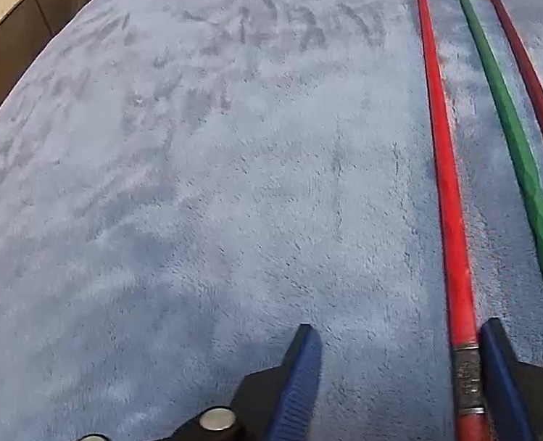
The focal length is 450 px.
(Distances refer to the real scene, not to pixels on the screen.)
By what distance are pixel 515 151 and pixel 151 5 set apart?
254mm

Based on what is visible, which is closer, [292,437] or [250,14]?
[292,437]

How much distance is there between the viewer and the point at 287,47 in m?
0.209

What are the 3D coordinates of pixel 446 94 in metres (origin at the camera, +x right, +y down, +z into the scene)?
(0.070, -0.053, 0.168)

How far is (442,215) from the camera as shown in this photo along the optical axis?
0.447 feet

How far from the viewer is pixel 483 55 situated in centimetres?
17.7

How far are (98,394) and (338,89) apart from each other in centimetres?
14.9

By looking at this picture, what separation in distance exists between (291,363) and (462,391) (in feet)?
0.154

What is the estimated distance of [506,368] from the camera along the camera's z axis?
0.275 ft

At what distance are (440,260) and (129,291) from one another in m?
0.104

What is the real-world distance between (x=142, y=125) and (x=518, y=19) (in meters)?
0.197

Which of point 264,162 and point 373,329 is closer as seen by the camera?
point 373,329

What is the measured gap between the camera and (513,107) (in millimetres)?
155

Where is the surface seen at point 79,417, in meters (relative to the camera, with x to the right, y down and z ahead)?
(-0.067, 0.062, 0.127)

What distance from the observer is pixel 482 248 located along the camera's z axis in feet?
0.417

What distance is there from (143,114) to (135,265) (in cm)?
8.2

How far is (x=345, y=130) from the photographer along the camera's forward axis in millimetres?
168

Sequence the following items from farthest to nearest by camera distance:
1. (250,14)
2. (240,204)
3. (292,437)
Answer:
(250,14)
(240,204)
(292,437)

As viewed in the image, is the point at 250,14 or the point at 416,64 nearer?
the point at 416,64

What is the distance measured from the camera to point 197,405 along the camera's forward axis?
0.399 ft

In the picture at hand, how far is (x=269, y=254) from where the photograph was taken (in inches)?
5.67

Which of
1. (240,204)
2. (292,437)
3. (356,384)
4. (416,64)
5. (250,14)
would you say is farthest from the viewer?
(250,14)

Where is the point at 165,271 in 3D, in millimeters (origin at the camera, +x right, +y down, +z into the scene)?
(-37, 17, 150)
